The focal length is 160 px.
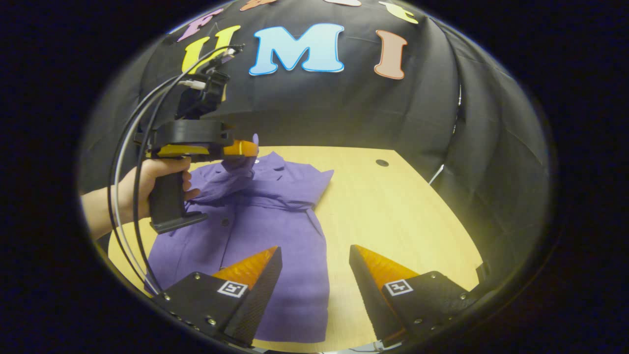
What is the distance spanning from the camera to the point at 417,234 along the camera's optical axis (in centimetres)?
28.7

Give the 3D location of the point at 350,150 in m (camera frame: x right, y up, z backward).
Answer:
(0.143, 0.147, -0.638)

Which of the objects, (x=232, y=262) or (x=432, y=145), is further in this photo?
(x=432, y=145)

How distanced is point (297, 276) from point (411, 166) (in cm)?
58.5

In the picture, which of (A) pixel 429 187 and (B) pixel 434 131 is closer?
(A) pixel 429 187

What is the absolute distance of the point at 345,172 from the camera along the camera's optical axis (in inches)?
19.33

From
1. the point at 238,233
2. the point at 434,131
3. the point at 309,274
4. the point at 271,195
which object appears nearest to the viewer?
the point at 309,274

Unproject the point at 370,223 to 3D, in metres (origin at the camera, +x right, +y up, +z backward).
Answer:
(0.119, -0.106, -0.320)

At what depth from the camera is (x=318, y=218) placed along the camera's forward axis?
33.0 centimetres

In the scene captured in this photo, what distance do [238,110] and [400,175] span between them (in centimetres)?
67.1

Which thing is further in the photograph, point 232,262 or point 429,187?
point 429,187

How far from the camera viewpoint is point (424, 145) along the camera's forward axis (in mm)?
595

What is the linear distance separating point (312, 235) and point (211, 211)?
23.5 cm

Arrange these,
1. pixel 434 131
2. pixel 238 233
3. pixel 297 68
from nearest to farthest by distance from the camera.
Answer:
pixel 238 233 < pixel 297 68 < pixel 434 131

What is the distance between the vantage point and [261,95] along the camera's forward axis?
484mm

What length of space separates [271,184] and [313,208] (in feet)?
0.408

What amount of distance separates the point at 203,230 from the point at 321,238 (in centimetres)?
24.4

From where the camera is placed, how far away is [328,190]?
413mm

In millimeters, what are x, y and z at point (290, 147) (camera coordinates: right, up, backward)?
(-105, 160, -634)

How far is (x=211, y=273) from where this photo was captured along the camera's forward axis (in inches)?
7.13

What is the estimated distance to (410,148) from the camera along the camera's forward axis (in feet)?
2.077

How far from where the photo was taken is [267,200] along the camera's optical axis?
33.4 cm

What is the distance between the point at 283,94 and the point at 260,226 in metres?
0.503
